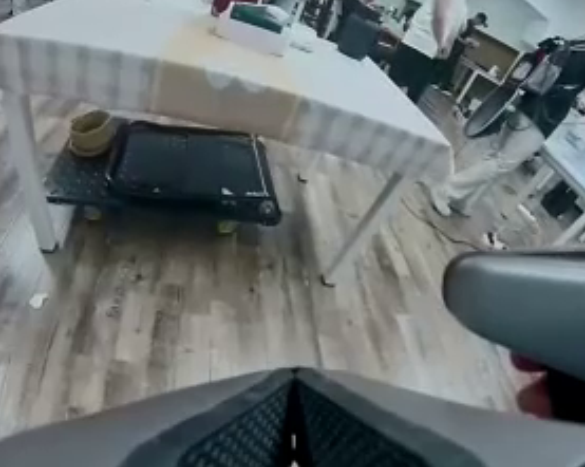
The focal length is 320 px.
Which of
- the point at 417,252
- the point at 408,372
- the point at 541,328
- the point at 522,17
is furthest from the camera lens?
the point at 522,17

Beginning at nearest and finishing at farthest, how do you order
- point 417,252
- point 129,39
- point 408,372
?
1. point 129,39
2. point 408,372
3. point 417,252

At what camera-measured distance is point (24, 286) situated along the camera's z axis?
88.0 centimetres

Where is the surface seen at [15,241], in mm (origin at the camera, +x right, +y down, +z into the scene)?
(-1011, 41, 959)

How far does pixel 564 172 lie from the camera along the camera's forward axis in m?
1.687

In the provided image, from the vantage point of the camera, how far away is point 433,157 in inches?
34.45

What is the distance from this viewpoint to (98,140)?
1.128m

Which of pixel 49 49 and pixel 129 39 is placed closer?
pixel 49 49

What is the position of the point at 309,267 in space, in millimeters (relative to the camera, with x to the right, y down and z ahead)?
(74, 150, 1402)

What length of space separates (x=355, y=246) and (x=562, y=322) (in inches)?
45.12

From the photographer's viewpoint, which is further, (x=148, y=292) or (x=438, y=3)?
(x=438, y=3)

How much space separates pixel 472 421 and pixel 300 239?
1.434 meters

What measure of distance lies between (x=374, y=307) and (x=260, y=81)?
1060 mm

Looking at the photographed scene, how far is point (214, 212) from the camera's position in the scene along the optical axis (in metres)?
1.199

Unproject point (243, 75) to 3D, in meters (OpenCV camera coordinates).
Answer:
(-0.111, -0.359, 0.670)

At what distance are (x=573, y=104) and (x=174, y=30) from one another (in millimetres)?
2249

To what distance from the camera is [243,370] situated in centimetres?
99.2

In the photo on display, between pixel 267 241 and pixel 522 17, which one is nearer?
pixel 267 241

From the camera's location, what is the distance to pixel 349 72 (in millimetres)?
1021

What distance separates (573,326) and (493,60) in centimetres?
664.6

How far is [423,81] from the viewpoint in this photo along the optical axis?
268.0 cm

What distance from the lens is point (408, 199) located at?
7.030 feet

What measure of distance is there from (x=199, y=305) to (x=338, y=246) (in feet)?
2.460
